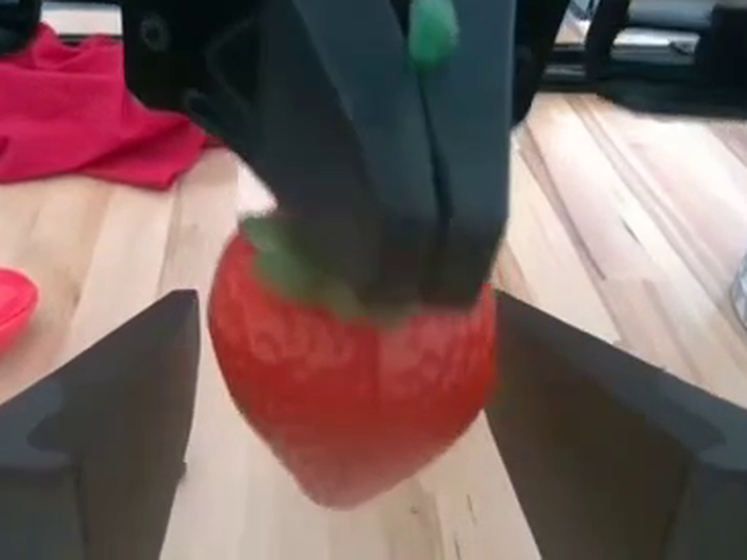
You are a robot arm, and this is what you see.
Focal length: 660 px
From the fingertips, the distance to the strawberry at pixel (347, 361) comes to 27 millimetres.
